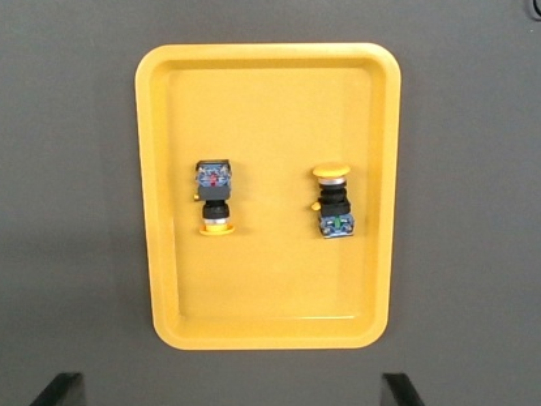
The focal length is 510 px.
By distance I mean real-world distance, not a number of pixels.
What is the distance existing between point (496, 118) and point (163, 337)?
0.437 metres

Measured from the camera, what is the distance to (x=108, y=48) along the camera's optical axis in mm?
520

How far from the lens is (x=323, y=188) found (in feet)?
1.734

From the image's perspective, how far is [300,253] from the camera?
575 millimetres

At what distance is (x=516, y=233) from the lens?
571 millimetres

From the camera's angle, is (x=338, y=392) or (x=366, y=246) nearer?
(x=366, y=246)

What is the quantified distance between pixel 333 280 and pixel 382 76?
0.231 meters

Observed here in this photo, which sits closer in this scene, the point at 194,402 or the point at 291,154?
the point at 291,154

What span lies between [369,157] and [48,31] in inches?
14.17

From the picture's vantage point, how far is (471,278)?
22.99 inches

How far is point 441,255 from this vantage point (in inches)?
22.70

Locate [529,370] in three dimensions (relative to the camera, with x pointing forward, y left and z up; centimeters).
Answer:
(61.3, -31.5, -20.3)

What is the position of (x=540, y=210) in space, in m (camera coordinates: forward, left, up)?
(0.566, -0.300, -0.009)

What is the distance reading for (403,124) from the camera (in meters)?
0.542

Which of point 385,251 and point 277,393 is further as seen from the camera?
point 277,393

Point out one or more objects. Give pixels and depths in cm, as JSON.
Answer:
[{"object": "yellow tray", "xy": [266, 296], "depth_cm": 58.7}]

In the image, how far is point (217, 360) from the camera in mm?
606

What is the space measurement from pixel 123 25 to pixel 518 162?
17.45 inches
